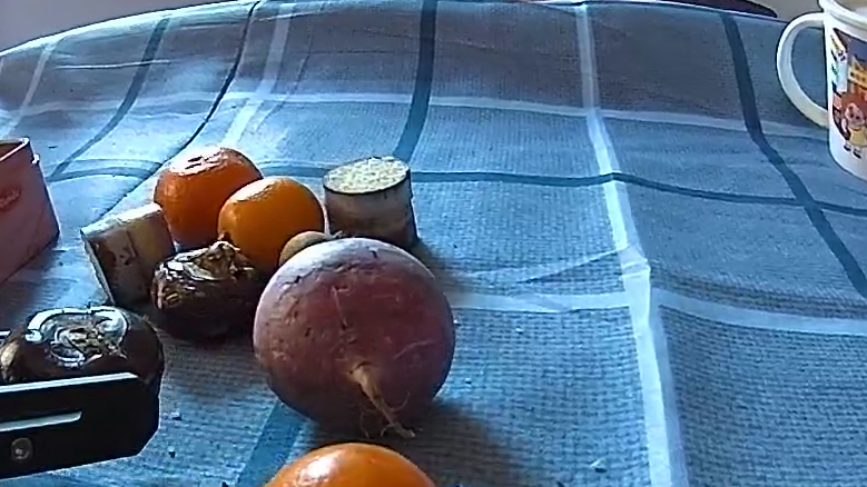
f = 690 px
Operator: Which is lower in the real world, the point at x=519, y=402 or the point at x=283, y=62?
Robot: The point at x=519, y=402.
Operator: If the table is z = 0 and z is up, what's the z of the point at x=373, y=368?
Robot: About 2.9 cm.
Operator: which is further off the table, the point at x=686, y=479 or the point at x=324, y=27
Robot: The point at x=324, y=27.
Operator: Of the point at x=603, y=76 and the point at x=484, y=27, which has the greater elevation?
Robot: The point at x=484, y=27.
